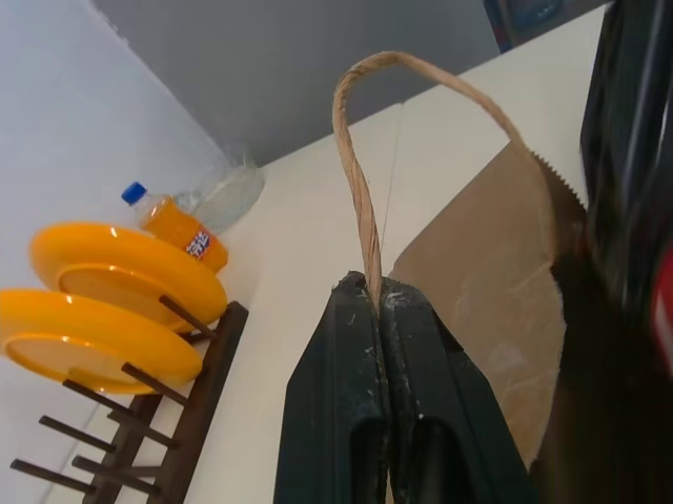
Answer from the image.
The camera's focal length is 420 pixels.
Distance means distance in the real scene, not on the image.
Distance of pixel (180, 426) relative to pixel (207, 376)? 1.9 inches
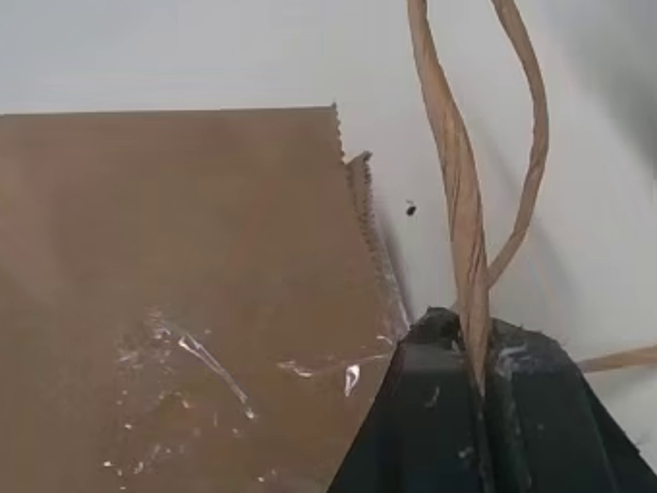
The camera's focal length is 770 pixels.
Distance of pixel (458, 347) relative to pixel (634, 47)? 5.8 inches
